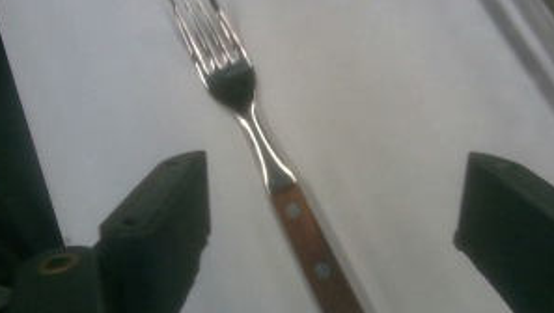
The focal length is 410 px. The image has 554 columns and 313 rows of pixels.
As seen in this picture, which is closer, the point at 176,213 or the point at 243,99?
the point at 176,213

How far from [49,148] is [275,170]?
0.11 meters

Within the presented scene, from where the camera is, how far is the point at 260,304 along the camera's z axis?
0.17 m

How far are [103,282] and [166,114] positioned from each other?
0.14 meters

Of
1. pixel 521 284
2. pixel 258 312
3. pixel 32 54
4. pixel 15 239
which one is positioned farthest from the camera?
pixel 15 239

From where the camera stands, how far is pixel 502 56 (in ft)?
0.59

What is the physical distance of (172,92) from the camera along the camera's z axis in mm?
197

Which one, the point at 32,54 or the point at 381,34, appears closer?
the point at 381,34

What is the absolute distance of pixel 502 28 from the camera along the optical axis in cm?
18.3

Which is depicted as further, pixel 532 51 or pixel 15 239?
pixel 15 239

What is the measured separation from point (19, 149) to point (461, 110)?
267 millimetres

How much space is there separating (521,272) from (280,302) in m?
0.11

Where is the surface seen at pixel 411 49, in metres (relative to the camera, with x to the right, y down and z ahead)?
(0.063, -0.050, 0.186)

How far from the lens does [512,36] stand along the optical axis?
0.18 m

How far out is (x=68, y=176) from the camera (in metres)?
0.20

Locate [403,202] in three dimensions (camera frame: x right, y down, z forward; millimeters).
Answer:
(55, 20, 174)

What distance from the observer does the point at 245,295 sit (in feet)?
0.57

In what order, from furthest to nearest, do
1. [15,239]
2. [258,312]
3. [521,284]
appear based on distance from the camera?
1. [15,239]
2. [258,312]
3. [521,284]

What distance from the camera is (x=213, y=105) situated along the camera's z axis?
193 millimetres

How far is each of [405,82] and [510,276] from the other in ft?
0.39

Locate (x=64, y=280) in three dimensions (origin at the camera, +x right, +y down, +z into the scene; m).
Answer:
(-0.032, 0.019, 0.063)

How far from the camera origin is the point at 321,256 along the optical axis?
172mm

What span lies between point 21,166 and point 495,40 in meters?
0.28
